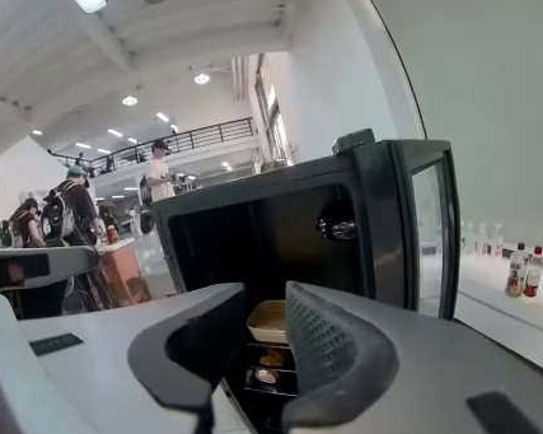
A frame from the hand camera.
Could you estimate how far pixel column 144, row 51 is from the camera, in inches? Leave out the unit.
64.8
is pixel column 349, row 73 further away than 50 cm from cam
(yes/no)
Yes
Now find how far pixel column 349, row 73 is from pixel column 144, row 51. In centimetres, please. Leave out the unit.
251.4
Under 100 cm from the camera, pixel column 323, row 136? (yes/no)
No
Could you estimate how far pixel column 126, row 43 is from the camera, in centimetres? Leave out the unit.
140.8
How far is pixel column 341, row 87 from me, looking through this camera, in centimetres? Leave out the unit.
142.0
